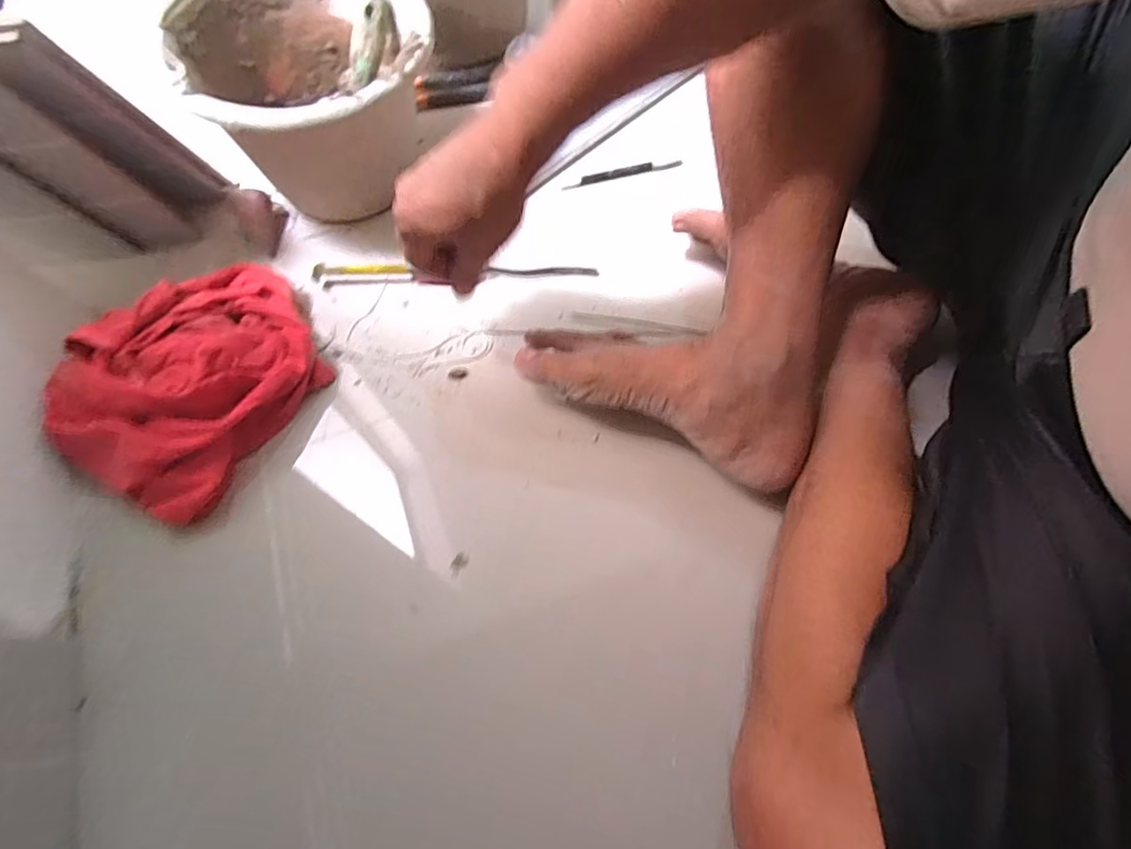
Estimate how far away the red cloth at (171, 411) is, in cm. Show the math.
Edges: (280, 273), (89, 478)
True size ≈ 25.0 cm
Size in the image = √((280 - 89)² + (478 - 273)²) = 280 px
Focal length ≈ 540 px
Distance from the camera = focal length × true size / size in the image = 540 × 25.0 / 280 = 48.2 cm
